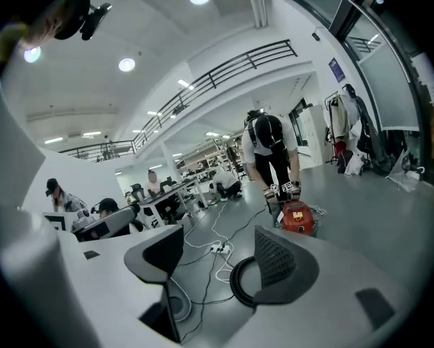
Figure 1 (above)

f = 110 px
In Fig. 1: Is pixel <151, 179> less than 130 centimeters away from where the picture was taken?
no
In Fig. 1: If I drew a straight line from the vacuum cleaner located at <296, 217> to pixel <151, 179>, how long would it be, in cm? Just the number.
263
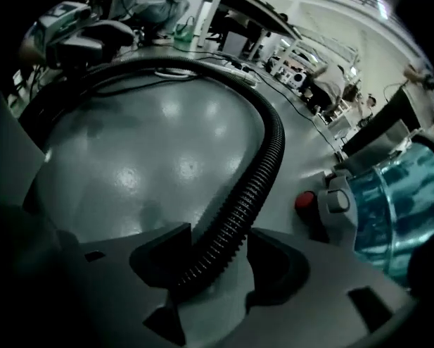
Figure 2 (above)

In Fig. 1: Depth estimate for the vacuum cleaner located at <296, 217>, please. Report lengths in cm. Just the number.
61
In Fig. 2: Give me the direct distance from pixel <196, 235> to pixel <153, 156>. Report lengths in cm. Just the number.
12
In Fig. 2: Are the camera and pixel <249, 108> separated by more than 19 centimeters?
yes
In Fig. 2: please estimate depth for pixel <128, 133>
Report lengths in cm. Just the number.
13
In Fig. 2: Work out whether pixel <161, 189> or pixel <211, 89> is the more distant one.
pixel <211, 89>
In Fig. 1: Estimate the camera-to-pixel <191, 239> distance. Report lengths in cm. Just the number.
145
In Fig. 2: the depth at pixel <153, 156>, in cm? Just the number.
13
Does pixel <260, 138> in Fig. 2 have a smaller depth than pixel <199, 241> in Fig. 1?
yes
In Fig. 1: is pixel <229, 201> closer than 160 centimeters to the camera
no
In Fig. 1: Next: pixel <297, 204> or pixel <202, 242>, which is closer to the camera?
pixel <297, 204>
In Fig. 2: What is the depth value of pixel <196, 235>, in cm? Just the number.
12
